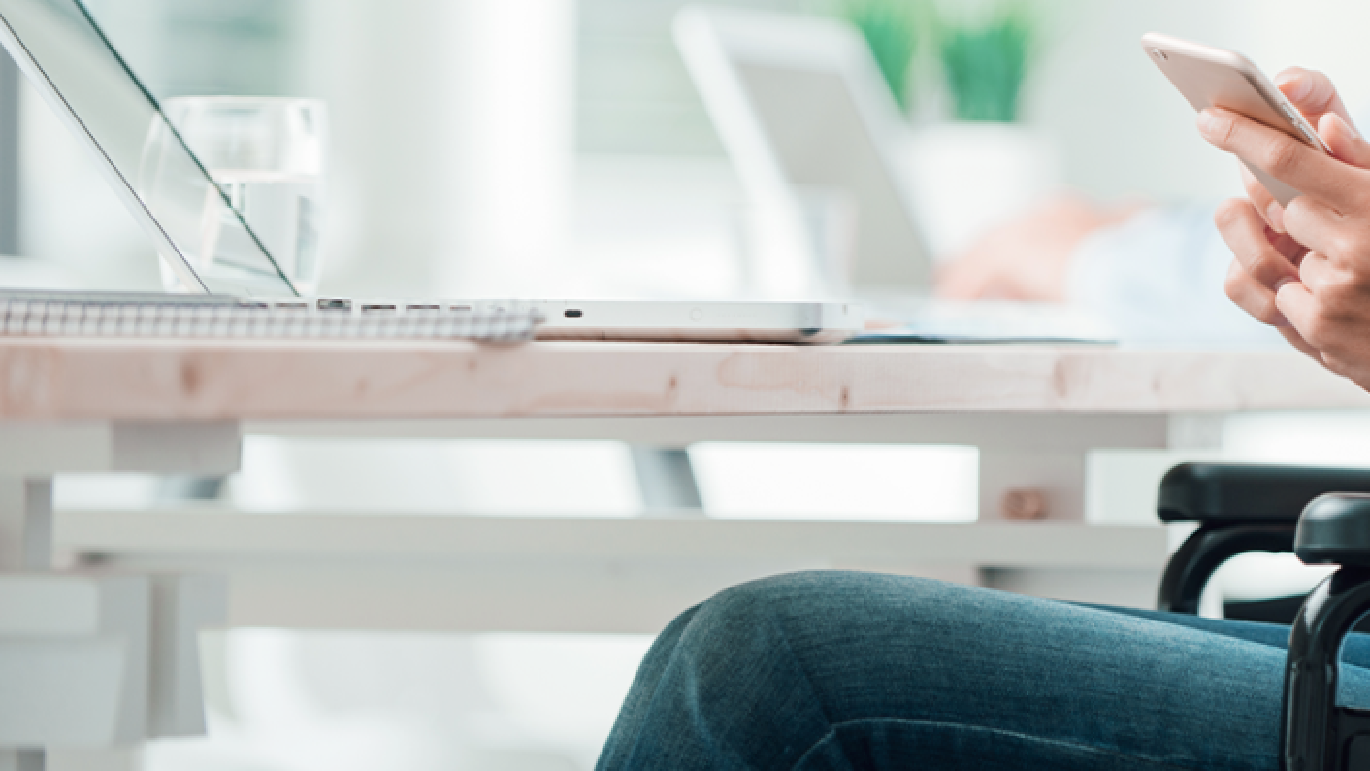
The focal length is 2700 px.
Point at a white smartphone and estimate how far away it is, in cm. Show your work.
Position in the image: (1231, 92)
Endpoints: (1143, 35), (1324, 150)
Span in the image = sqrt((1324 - 1143)^2 + (150 - 35)^2) = 214 px
Actual span ≈ 9.1 cm
Distance = focal length * actual span / span in the image = 2700 * 9.1 / 214 = 114.8 cm
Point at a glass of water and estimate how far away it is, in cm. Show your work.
Position in the image: (262, 169)
Endpoints: (222, 96), (317, 286)
Span in the image = sqrt((317 - 222)^2 + (286 - 96)^2) = 212 px
Actual span ≈ 11.9 cm
Distance = focal length * actual span / span in the image = 2700 * 11.9 / 212 = 151.6 cm
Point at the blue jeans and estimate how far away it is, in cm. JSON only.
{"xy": [924, 766], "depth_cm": 117.8}
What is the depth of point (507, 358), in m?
1.069
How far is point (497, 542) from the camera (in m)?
1.704
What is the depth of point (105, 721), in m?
1.192
